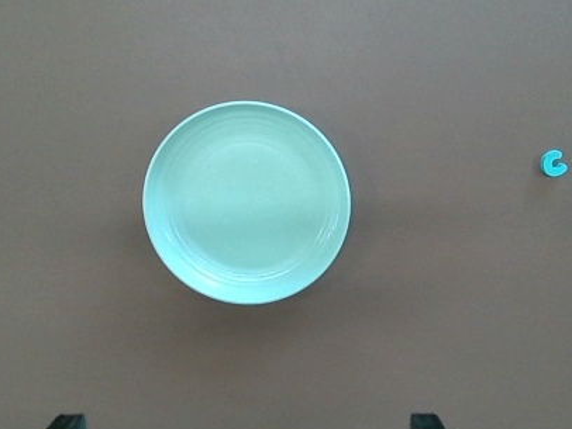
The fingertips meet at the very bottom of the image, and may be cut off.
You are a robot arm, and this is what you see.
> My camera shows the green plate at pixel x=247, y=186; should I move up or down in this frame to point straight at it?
To point straight at the green plate, the robot's hand shifts in its camera picture up.
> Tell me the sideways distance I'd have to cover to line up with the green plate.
Seen from the wrist camera, the green plate is offset from the fingertips by 0.027 m to the left.
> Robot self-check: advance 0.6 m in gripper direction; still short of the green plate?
No.
